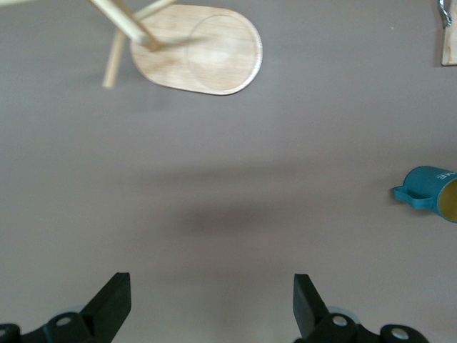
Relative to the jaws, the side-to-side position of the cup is 34 cm to the right.
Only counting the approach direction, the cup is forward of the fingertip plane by 29 cm.
